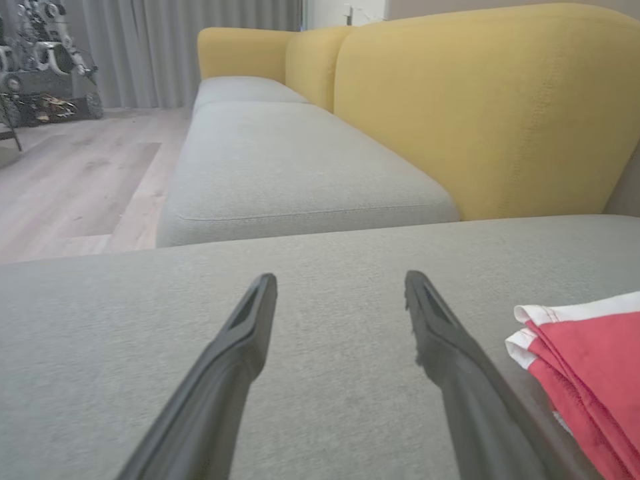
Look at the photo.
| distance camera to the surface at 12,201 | 132.0 cm. |
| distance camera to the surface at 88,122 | 259.4 cm. |
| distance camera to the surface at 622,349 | 17.5 cm. |
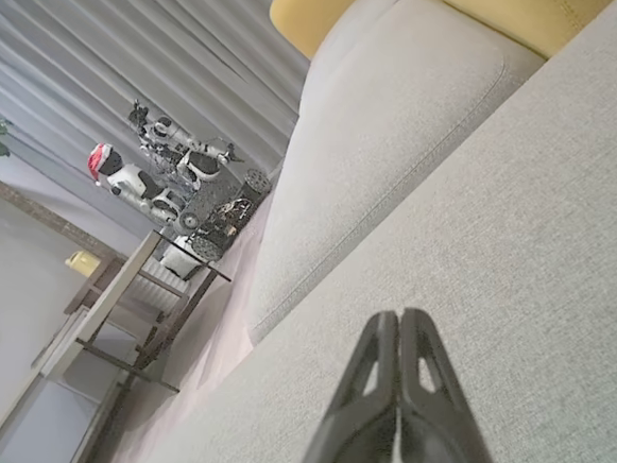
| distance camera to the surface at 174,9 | 372.5 cm. |
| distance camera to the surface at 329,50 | 214.3 cm. |
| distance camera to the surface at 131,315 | 372.3 cm. |
